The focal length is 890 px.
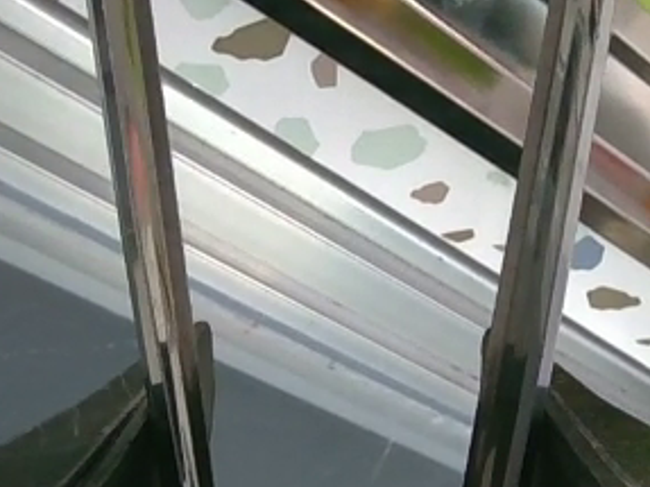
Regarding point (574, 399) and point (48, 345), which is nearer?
point (574, 399)

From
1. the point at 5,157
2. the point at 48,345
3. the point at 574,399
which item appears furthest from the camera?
the point at 48,345

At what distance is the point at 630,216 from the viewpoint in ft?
0.839

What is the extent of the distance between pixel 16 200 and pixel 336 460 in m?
0.171

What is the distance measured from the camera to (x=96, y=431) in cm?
9.7

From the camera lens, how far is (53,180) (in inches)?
10.15

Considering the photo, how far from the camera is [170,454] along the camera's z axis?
0.111 meters

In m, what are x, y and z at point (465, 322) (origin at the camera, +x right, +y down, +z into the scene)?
(0.048, 0.027, 0.306)

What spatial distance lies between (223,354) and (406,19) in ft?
0.477

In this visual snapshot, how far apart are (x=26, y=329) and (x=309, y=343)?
0.096 metres

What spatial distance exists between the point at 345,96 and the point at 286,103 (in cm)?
1.6

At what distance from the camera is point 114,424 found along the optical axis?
0.328 ft

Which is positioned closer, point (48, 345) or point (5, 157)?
point (5, 157)

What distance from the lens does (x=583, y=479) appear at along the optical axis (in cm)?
8.5

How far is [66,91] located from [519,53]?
0.390ft

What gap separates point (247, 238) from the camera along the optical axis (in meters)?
0.276

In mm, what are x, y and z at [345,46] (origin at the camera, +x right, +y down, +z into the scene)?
(5, -48, 216)

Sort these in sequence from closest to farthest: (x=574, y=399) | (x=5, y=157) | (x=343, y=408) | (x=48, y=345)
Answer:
1. (x=574, y=399)
2. (x=5, y=157)
3. (x=48, y=345)
4. (x=343, y=408)

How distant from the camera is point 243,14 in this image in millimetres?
221

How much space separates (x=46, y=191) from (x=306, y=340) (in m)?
0.101

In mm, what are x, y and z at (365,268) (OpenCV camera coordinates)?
(13, 8, 286)

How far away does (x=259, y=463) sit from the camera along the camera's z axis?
363 mm
